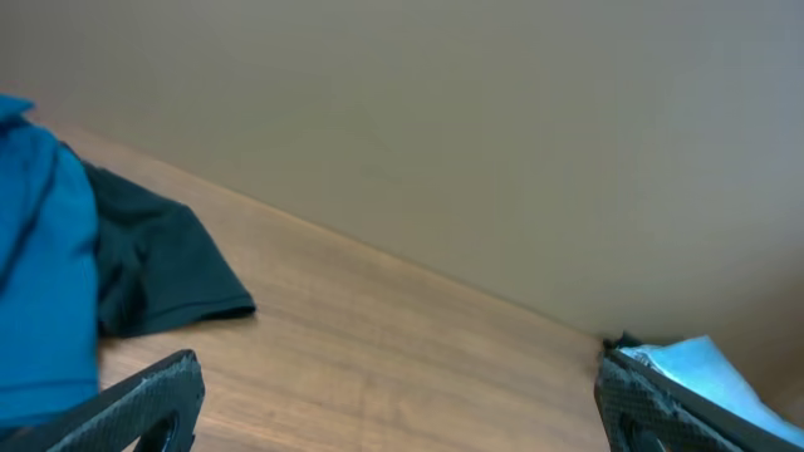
how much to nudge the hand left or right for the black garment @ 168,284 Around 22 centimetres to the left.
Does the TCP fall short of the black garment @ 168,284 after 36 centimetres along its heading? True or false? false
If the gripper were to line up with the deep-blue garment @ 48,217, would it shift left or right? Pretty sure it's left.
how far do I still have to push forward to be even with the deep-blue garment @ 48,217 It's 25 centimetres.
